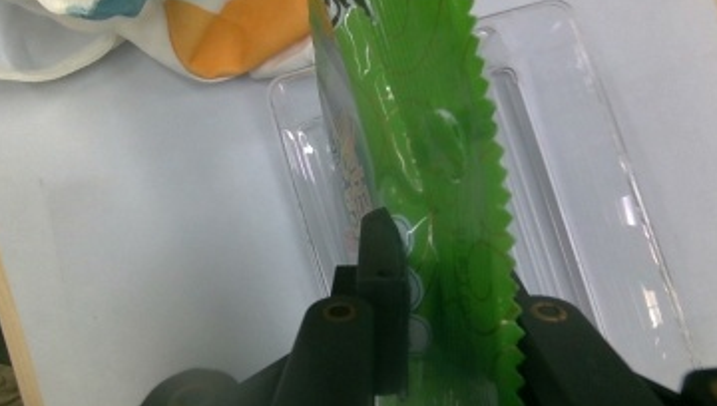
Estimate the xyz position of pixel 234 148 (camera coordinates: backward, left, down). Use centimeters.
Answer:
(-28.5, 8.0, -3.5)

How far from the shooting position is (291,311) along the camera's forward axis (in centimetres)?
27.5

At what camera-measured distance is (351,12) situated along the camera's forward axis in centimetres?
9.4

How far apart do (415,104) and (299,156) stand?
0.204 metres

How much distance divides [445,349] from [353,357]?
0.030 m

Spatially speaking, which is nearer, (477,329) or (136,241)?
(477,329)

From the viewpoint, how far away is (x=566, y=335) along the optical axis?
0.211 ft

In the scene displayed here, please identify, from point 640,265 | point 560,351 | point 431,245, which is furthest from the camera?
point 640,265

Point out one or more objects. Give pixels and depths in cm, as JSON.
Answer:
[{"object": "pouch", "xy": [429, 178], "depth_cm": 8.5}]

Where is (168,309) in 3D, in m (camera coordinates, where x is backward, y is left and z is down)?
(-0.277, 0.120, 0.067)

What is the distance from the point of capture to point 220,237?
0.280 metres

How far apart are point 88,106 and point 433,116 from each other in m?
0.284

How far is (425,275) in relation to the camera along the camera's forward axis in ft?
0.286

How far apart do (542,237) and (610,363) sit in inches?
9.10

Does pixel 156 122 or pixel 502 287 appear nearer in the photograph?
pixel 502 287

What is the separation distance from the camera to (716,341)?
0.263m

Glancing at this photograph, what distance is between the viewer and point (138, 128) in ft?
0.944

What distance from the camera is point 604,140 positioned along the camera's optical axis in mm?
278
